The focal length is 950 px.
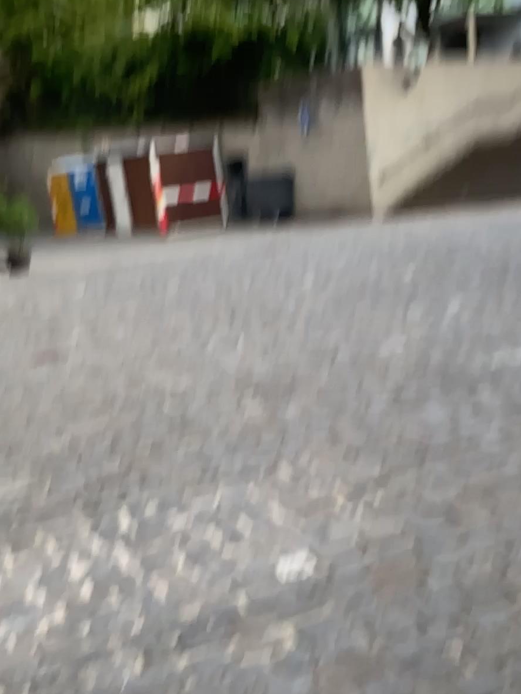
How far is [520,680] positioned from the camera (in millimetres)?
2297

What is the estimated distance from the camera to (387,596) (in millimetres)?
2807

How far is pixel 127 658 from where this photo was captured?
2723mm

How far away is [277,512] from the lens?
3632 millimetres

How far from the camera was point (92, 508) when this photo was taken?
4.09 m

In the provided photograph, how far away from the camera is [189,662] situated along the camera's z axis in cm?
264

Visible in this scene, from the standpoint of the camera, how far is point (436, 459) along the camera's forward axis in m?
4.04

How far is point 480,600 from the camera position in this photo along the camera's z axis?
2689mm

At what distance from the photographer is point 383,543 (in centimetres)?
317
